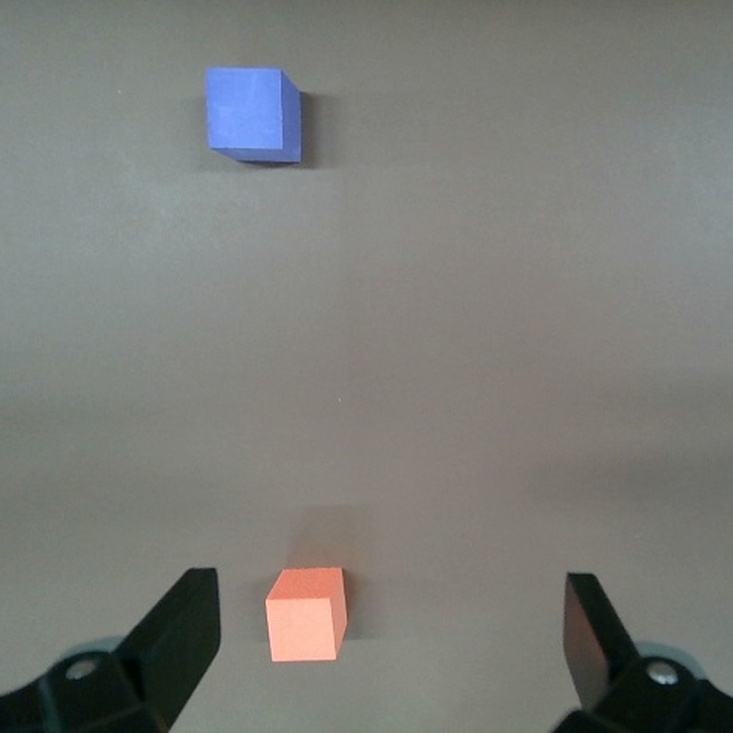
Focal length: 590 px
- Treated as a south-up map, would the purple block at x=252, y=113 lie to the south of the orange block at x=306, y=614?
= yes
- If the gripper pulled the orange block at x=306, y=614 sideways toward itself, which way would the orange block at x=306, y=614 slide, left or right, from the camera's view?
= right
